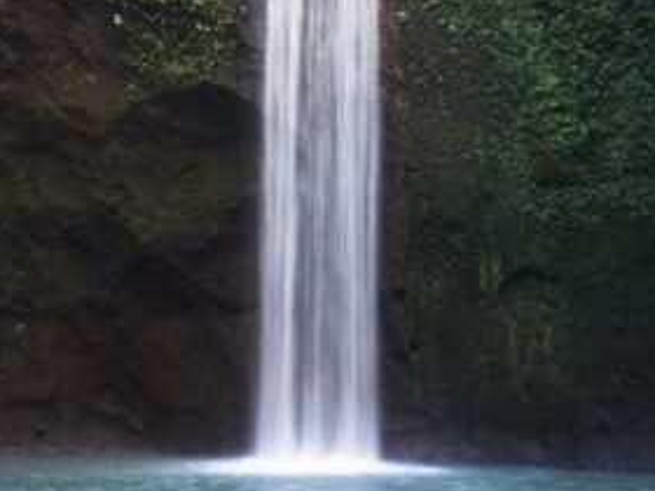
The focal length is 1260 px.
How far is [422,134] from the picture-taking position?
47.9ft

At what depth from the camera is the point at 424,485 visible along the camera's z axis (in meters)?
11.4

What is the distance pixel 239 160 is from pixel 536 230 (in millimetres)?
3680

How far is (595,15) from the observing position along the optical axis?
45.7 feet

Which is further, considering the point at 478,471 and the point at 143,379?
the point at 143,379

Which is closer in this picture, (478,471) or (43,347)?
(478,471)

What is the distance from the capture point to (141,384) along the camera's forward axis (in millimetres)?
15338

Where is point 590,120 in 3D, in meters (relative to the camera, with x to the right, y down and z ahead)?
(2.88, -1.37, 13.69)

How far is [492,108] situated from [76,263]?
5.31 metres

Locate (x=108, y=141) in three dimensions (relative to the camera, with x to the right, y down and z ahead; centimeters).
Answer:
(-261, -125, 1516)

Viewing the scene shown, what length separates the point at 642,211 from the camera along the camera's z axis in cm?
1313

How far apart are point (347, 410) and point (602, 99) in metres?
4.42

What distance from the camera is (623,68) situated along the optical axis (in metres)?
13.6

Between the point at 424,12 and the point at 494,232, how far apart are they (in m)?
2.91

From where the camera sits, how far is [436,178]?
47.1 ft

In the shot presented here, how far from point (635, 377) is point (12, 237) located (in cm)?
749

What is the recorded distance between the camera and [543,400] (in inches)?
529

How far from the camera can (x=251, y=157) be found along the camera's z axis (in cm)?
1499

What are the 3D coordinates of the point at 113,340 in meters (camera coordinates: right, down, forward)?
(-2.56, 1.12, 15.42)

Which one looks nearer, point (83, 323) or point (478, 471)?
point (478, 471)

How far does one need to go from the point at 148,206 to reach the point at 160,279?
891 millimetres
